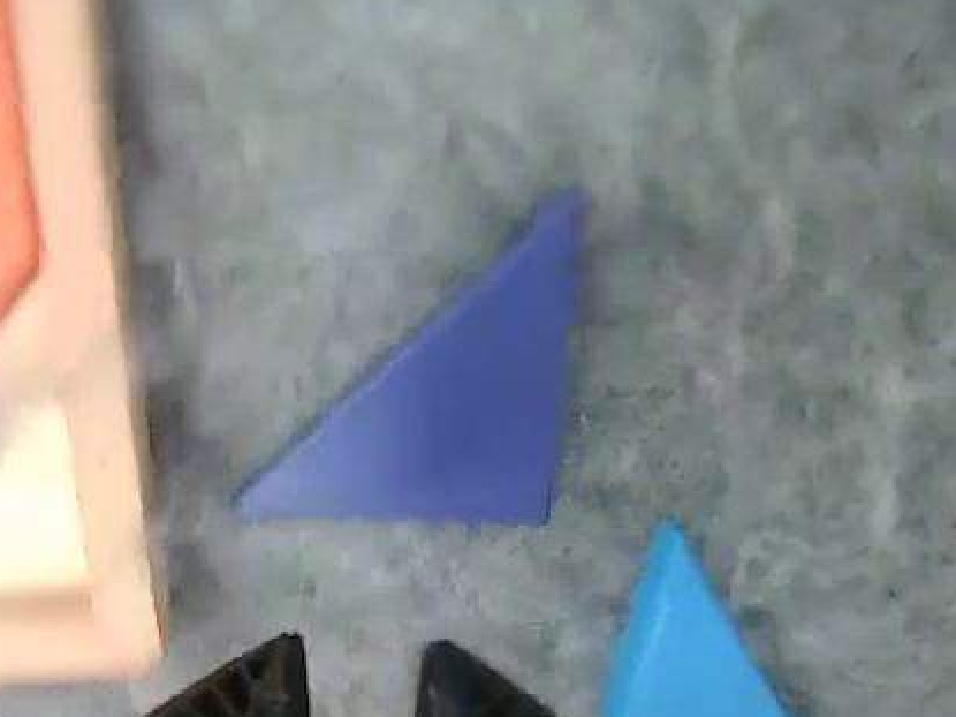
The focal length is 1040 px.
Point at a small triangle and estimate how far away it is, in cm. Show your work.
Pixel: (685, 660)
Opposite edges: (603, 715), (737, 638)
Size in pixels = √((737 - 603)² + (715 - 638)²) = 155 px
Physical size ≈ 2.4 cm
Depth = focal length × physical size / size in pixels = 1040 × 2.4 / 155 = 16.1 cm
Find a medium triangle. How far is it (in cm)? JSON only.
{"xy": [448, 411], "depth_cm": 15.2}
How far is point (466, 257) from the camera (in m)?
0.153
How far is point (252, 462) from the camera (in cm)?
16.3
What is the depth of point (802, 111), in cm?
14.7
